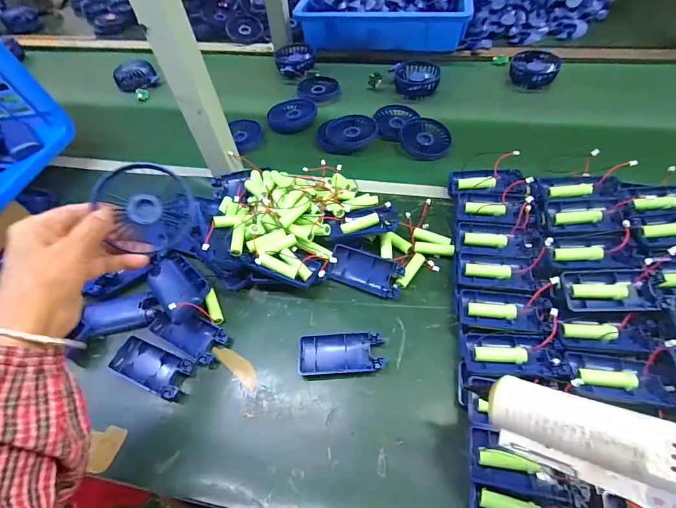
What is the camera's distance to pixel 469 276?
1.401ft

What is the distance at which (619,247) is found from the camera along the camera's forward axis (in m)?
0.401

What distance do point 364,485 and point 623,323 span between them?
0.309m

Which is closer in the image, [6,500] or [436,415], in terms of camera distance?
[6,500]

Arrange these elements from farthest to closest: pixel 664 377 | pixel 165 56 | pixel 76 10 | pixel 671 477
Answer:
1. pixel 76 10
2. pixel 165 56
3. pixel 664 377
4. pixel 671 477

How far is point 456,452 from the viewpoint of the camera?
34.8 centimetres

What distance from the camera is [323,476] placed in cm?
34.3

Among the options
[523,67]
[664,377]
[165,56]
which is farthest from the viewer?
[523,67]

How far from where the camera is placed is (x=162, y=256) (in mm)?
469

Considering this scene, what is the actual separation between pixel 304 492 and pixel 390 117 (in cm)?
56.8

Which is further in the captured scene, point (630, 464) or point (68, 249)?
point (68, 249)

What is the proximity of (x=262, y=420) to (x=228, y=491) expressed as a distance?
6.7 centimetres

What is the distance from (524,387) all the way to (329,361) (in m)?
0.201

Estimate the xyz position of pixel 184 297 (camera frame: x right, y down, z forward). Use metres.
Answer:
(-0.180, 0.051, 0.424)

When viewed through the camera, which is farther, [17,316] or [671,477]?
[17,316]

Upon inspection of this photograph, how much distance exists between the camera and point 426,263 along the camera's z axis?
464 millimetres

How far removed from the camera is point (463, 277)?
0.428 m

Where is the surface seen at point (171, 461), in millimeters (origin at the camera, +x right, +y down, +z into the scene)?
(-166, 207, 360)

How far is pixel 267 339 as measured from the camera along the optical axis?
0.426 m

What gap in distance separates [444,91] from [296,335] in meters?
0.635

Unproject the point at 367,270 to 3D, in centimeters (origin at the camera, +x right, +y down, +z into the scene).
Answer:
(3.7, 2.1, 45.5)

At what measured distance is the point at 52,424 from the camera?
24.6 cm

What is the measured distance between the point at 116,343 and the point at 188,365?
0.108 m
